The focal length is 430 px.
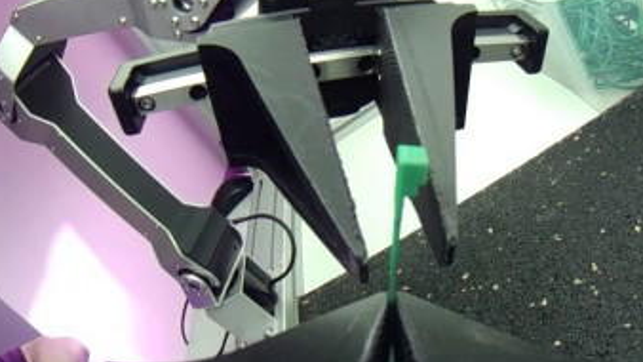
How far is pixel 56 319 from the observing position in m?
1.262

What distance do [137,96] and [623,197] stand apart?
0.370 meters

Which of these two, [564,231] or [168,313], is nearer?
[564,231]

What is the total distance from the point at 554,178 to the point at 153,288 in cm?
180.3

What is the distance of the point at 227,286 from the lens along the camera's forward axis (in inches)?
17.22

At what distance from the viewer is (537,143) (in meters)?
0.447

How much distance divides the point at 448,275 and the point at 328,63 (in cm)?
29.6

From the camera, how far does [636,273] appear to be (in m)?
0.258

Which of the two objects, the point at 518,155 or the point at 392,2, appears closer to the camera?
the point at 392,2

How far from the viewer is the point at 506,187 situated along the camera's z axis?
41.8cm

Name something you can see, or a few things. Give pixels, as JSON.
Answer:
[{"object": "strap", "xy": [390, 275]}]

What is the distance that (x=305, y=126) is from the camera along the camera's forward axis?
108mm

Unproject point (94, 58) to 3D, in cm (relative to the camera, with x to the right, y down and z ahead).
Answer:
(-136.0, -70.5, 222.4)

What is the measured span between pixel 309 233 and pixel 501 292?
0.327 meters

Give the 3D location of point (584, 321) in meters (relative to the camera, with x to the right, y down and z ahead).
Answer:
(0.190, 0.104, 0.263)

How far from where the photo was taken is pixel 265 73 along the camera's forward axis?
0.118 m

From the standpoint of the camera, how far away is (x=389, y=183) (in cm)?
58.7

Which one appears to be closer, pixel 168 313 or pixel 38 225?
pixel 38 225
